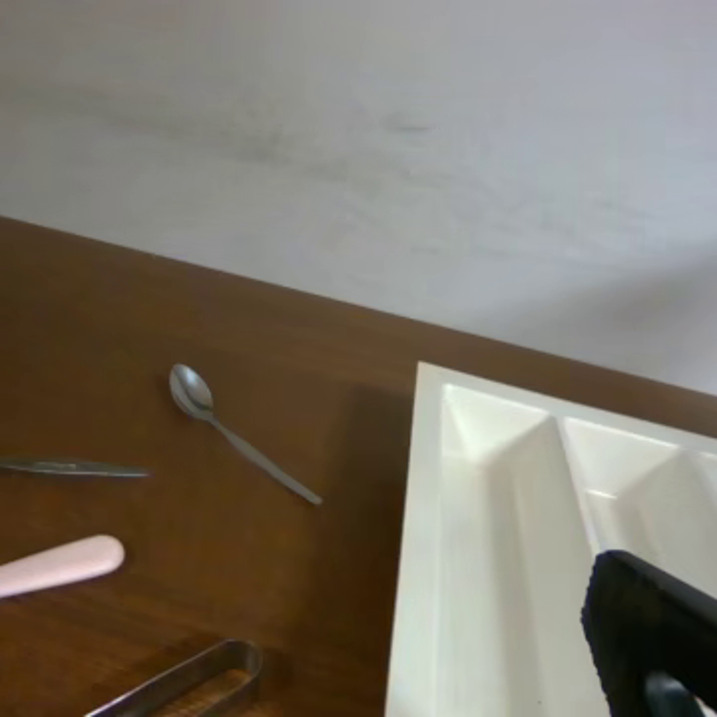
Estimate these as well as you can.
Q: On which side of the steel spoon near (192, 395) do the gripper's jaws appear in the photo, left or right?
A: Right.
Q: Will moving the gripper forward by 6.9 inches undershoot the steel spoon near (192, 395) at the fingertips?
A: Yep.
